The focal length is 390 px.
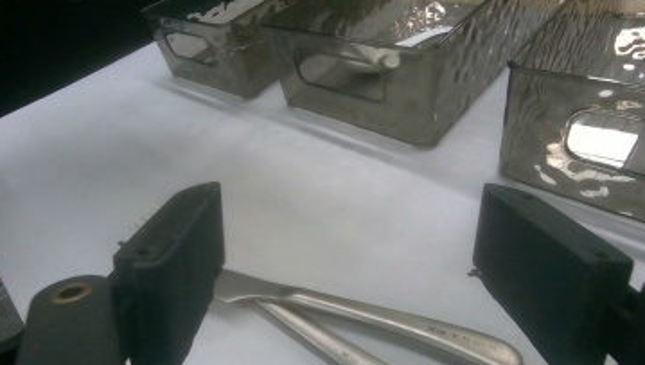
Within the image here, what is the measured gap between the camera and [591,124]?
188mm

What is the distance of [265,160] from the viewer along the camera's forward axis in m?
0.306

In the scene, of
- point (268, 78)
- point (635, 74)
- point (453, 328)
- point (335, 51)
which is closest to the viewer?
point (453, 328)

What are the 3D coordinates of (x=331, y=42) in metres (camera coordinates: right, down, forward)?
(0.006, -0.097, 0.269)

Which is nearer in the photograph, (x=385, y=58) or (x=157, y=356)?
(x=157, y=356)

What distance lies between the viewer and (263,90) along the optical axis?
0.388 metres

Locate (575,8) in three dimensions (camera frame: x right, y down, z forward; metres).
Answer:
(0.162, -0.112, 0.252)

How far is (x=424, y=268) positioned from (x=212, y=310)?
0.119 m

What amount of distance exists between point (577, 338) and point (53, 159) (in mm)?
433

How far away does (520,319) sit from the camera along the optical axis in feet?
0.280

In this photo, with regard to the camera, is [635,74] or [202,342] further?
[635,74]

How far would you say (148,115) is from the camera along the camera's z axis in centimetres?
39.7

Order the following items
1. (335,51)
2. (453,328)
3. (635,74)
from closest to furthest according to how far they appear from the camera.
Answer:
1. (453,328)
2. (335,51)
3. (635,74)

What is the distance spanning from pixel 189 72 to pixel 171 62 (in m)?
0.032

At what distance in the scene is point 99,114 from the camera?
1.383ft

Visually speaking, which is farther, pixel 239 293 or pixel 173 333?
pixel 239 293

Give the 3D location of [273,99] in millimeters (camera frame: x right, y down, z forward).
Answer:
(-47, -79, 373)

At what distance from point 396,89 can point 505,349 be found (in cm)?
16.3

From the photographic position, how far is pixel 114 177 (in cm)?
33.0

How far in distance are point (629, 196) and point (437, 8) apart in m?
0.330

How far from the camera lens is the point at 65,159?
14.43 inches

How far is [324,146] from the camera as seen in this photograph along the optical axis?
306 millimetres

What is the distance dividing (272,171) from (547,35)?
0.646 feet
